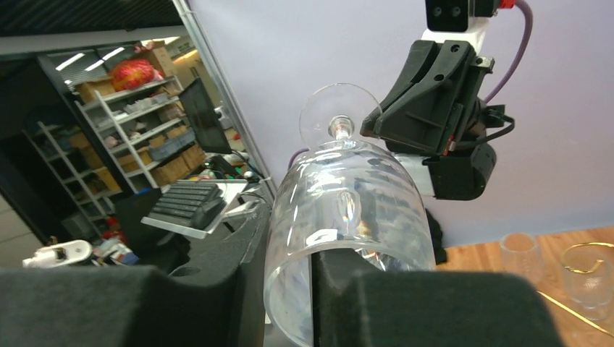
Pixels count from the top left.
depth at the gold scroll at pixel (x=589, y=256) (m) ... 0.7
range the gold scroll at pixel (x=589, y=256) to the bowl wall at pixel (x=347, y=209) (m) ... 0.9
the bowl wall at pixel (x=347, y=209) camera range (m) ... 0.1
